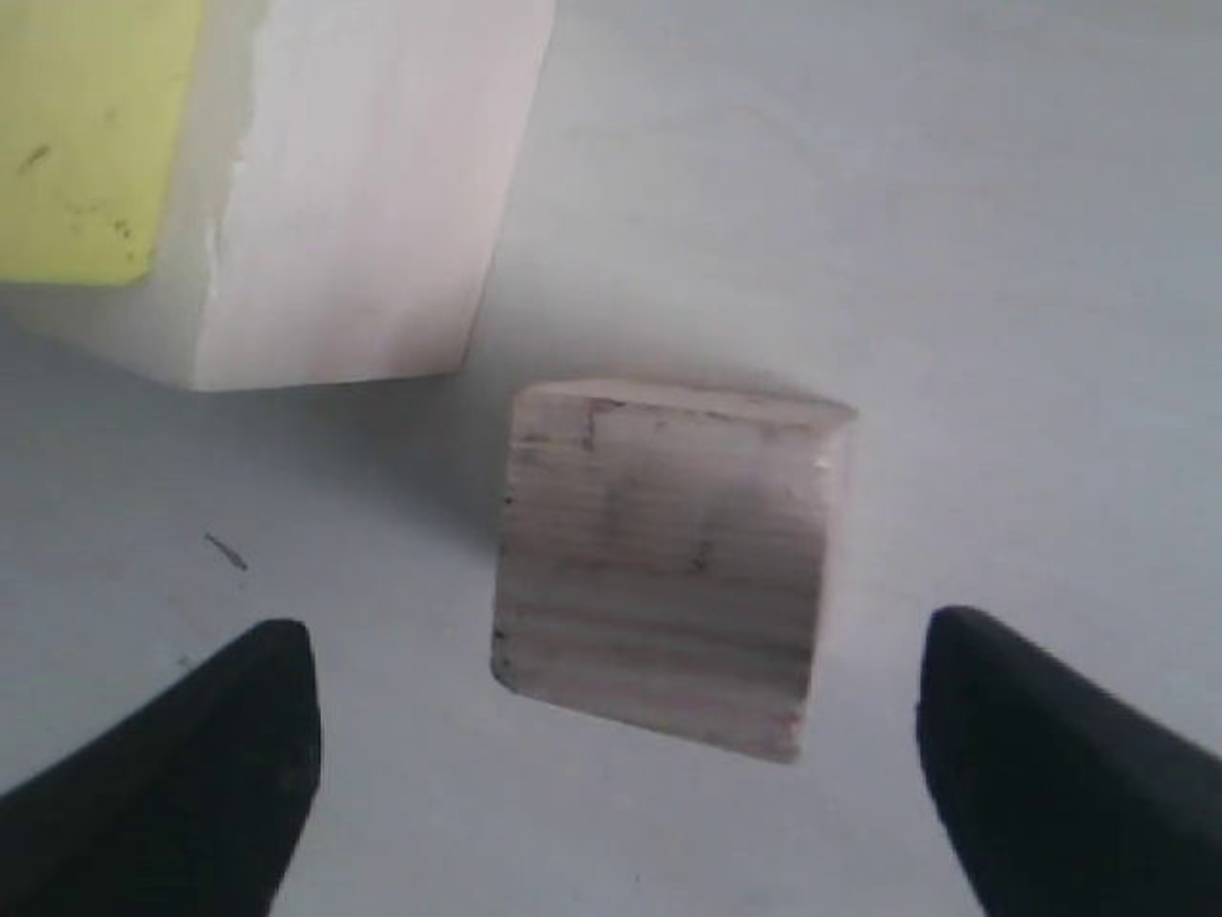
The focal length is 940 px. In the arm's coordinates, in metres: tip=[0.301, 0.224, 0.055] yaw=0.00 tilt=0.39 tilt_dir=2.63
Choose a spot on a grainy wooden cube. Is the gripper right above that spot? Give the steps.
Grainy wooden cube: at (669, 562)
Where the gripper would land: (669, 620)
Gap right in the image: about -0.001 m
Gap up in the image: about 0.009 m
Image right, in the arm's axes = (cos(yaw), sin(yaw)) = (cos(0.00), sin(0.00)) = (1.000, 0.000)
Image up, in the arm's axes = (-sin(yaw), cos(yaw)) = (0.000, 1.000)
Move = gap right * image right + gap up * image up = -0.001 * (1.000, 0.000) + 0.009 * (0.000, 1.000) = (-0.001, 0.009) m
Target = tip + move = (0.301, 0.224) + (-0.001, 0.009) = (0.300, 0.233) m
Distance to move = sqrt((-0.001)^2 + 0.009^2) = 0.009 m
Lined up (within 0.02 m)? 0.009 < 0.02, so yes
